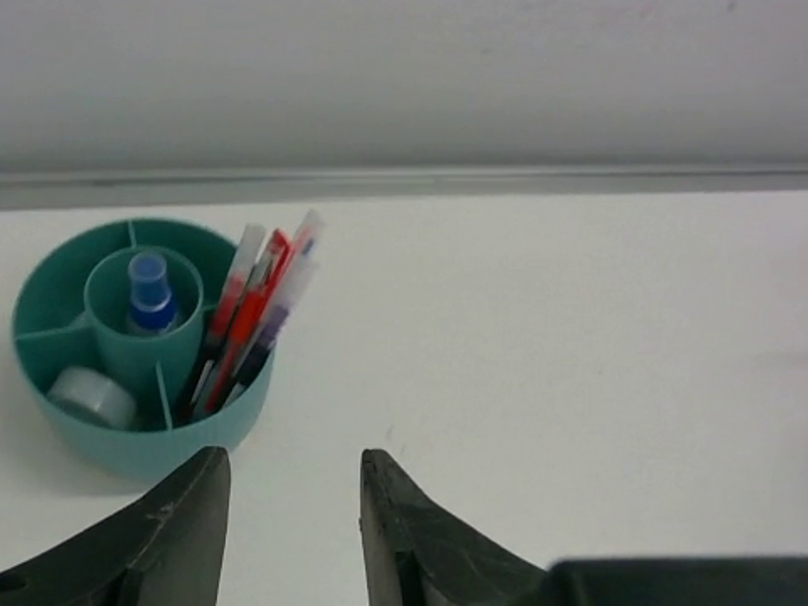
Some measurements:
Could a parallel gripper set to 0.01 metres close around the blue-capped white bottle?
no
How far into the scene is the organiser, counting from the camera? No need to be exact. Reply in plain English.
Its depth is about 0.41 metres.
camera to the blue-capped white bottle distance pls
No need to be exact. Reply in plain English.
I'd estimate 0.33 metres.
